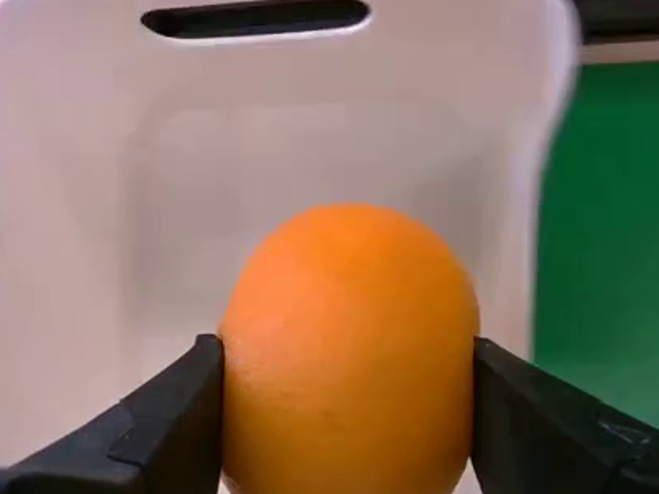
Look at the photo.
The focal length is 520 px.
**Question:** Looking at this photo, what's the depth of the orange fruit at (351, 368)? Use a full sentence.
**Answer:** From the look of it, the orange fruit at (351, 368) is 84 mm from the camera.

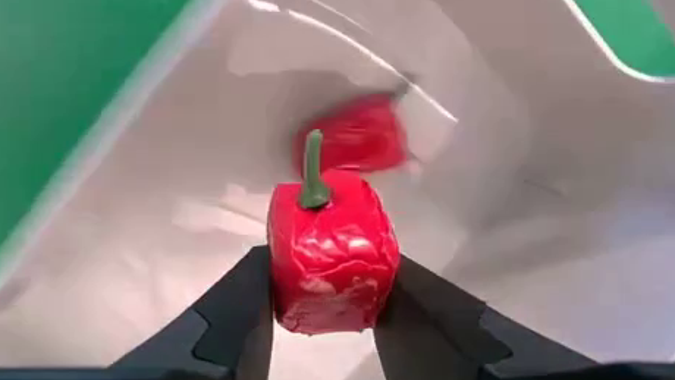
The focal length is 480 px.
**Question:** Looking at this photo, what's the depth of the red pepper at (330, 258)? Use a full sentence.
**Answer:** From the look of it, the red pepper at (330, 258) is 82 mm from the camera.

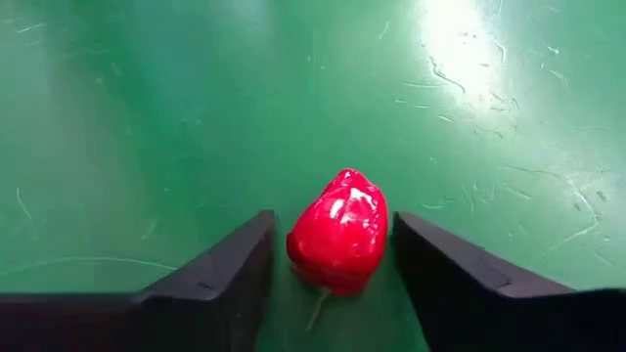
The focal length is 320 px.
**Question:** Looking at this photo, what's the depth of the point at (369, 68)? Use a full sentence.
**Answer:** From the look of it, the point at (369, 68) is 141 mm from the camera.

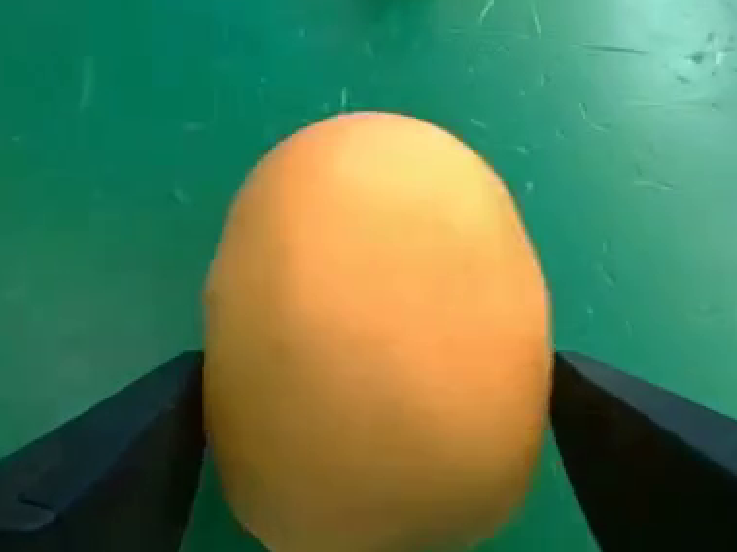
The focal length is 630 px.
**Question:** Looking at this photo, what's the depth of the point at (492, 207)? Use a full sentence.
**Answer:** From the look of it, the point at (492, 207) is 101 mm from the camera.

